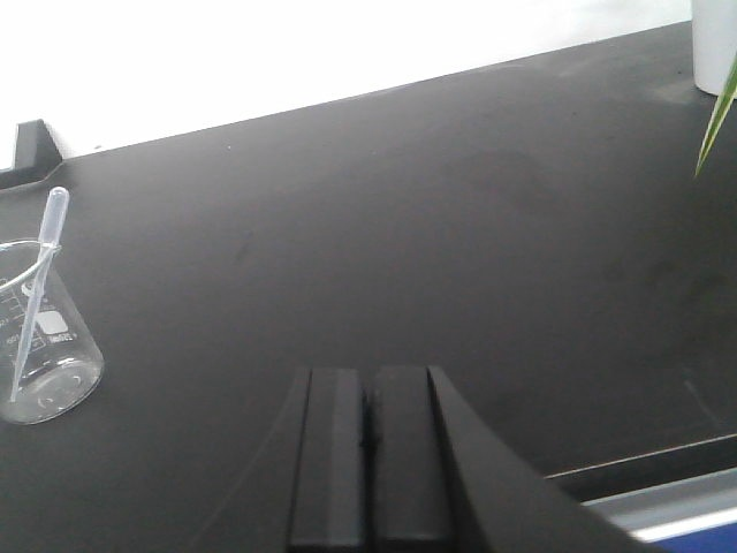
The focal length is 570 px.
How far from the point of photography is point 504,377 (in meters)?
0.32

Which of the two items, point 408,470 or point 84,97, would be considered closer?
point 408,470

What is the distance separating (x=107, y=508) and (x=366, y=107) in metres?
0.64

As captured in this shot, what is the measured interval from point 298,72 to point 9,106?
1.395 ft

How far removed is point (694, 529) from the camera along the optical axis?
12.72 inches

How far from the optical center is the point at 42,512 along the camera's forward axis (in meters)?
0.30

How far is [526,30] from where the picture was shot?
875 mm

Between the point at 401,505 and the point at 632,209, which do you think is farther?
the point at 632,209

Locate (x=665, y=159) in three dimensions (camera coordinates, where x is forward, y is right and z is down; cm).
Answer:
(49.9, 25.7, -8.5)

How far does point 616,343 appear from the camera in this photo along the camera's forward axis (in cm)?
32.2

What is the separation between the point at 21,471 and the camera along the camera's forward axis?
0.33 meters

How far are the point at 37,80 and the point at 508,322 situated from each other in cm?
79.1

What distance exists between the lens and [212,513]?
279mm

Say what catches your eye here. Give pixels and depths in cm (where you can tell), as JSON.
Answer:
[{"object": "white pot", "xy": [713, 45], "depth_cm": 58.6}, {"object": "green leaf", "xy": [715, 125], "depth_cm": 42.6}, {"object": "beaker", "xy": [50, 346]}]

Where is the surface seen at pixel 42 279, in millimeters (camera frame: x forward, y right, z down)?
(341, -195, 13)

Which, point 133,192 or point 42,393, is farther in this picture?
point 133,192

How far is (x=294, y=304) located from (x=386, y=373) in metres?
0.32

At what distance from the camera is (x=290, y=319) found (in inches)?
15.92
